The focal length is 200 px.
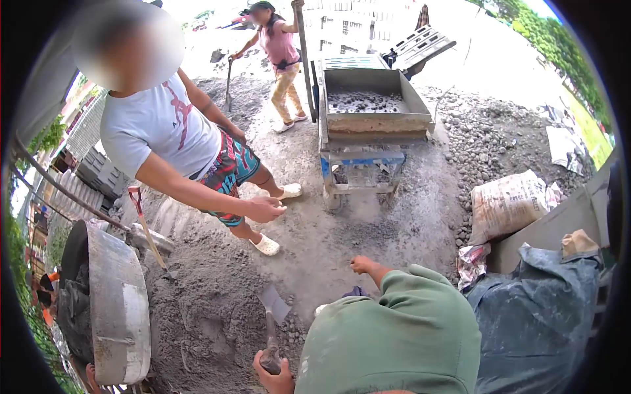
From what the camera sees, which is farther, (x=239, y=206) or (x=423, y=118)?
(x=423, y=118)

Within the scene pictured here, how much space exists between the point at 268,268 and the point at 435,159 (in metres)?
1.767

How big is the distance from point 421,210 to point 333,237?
0.744 meters

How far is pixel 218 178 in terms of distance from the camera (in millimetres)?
741

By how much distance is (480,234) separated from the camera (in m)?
1.135

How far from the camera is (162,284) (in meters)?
1.109

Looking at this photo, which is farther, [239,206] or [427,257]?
[427,257]

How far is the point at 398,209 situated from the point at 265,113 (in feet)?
6.356

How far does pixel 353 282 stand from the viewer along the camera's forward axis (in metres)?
1.356

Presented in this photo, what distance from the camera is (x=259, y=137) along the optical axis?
209.1 centimetres

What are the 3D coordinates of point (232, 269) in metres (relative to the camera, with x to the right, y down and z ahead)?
(-0.620, 0.464, 1.391)

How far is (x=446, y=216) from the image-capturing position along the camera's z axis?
1416 mm

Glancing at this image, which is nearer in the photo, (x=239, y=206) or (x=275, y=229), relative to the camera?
(x=239, y=206)

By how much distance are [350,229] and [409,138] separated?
0.856 metres

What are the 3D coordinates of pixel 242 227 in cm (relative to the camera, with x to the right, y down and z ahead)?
(-43.0, 11.4, 114.9)

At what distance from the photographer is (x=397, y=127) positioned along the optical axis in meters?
0.752

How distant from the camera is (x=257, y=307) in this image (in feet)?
4.064

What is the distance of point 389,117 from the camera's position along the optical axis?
2.314ft

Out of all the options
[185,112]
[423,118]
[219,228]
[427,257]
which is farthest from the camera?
[219,228]

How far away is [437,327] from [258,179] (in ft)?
3.934

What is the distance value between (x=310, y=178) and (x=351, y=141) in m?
0.940

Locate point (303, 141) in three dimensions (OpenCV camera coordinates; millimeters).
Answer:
(-103, -666, 1929)

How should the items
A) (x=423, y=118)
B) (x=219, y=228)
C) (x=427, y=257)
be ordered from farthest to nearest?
(x=219, y=228), (x=427, y=257), (x=423, y=118)
